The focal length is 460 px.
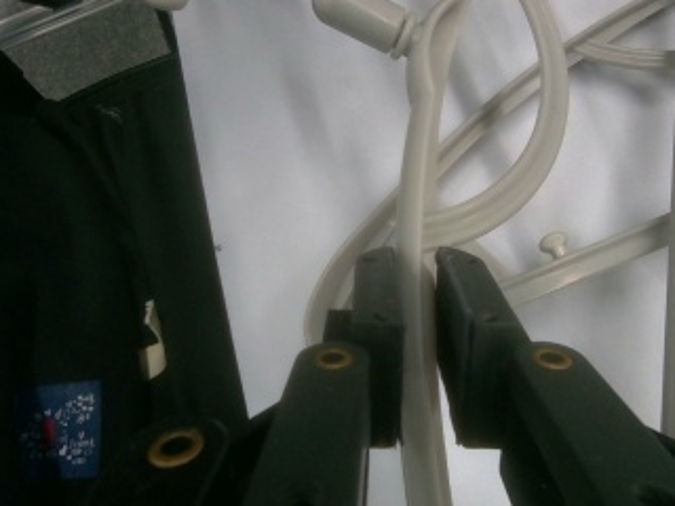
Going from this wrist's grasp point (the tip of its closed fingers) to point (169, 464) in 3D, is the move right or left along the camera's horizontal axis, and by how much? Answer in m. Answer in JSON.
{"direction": "left", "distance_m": 0.037}

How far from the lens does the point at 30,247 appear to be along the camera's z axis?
29.7 centimetres

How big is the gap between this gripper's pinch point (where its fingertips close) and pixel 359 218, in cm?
9.1

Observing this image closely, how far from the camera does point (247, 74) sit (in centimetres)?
23.8

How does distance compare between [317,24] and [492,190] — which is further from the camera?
[317,24]

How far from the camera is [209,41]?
0.821 ft

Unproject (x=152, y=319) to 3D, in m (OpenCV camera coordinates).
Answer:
(-0.116, 0.042, 0.299)

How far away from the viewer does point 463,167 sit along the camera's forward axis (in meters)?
0.20

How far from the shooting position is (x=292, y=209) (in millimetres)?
209

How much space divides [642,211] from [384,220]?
0.10 m

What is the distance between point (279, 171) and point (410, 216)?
0.12m

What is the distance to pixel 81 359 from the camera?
283mm

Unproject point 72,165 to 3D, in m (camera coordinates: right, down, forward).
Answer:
(-0.180, -0.060, 0.326)

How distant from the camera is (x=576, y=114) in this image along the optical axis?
18.9 cm

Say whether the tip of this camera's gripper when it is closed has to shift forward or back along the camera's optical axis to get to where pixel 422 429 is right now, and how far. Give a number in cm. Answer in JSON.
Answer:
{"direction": "back", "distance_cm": 1.9}

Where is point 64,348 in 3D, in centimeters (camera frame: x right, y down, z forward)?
(-16.0, 5.7, 28.3)

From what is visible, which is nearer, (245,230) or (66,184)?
(245,230)

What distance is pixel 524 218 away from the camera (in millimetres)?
182

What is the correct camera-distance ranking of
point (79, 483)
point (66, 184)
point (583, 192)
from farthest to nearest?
point (66, 184) → point (79, 483) → point (583, 192)

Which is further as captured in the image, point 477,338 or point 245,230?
point 245,230

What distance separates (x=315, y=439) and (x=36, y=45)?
1553 mm

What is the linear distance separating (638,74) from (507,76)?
0.179 feet

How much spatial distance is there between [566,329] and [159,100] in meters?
0.33

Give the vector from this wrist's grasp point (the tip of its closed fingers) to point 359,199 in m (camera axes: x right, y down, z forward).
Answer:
(-0.007, -0.030, 0.091)

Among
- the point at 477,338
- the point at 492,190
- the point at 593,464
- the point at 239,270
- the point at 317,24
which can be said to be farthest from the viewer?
the point at 317,24

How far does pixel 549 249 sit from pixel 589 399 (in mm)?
116

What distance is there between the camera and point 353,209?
201 mm
